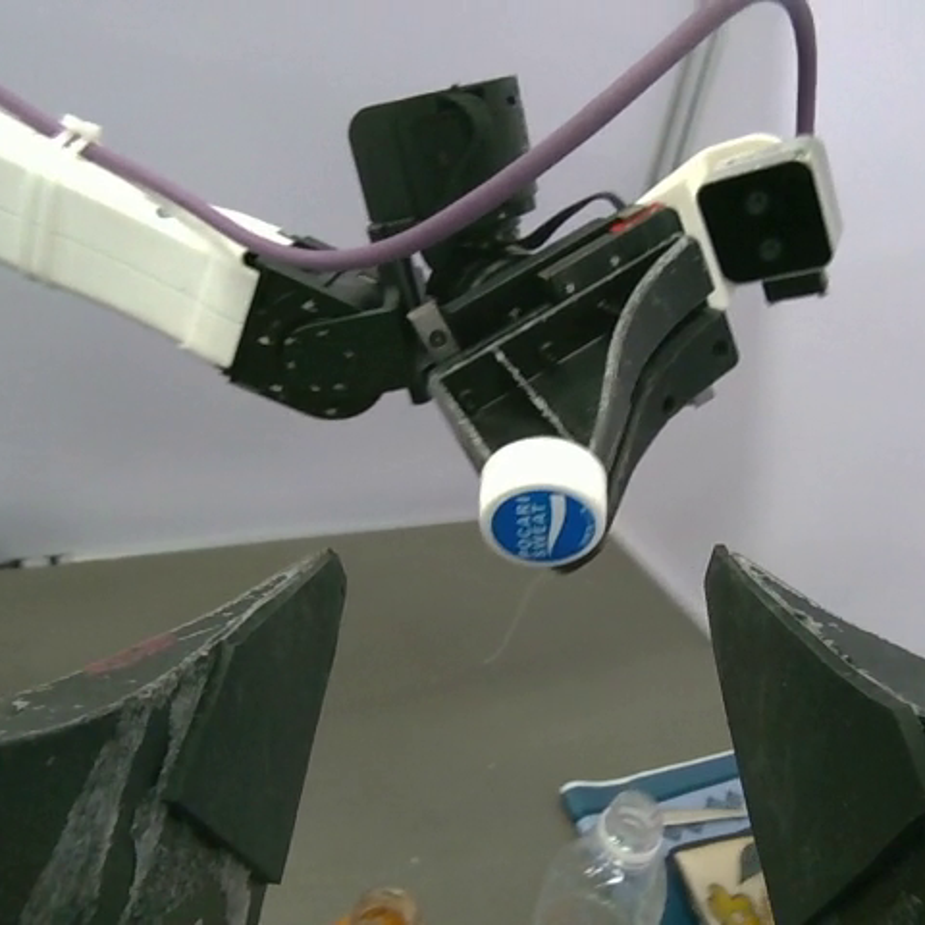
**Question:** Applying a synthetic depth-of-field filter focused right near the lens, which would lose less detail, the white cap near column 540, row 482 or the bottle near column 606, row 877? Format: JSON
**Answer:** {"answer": "the white cap"}

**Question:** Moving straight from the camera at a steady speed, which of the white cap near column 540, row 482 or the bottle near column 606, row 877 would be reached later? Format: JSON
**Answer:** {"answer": "the bottle"}

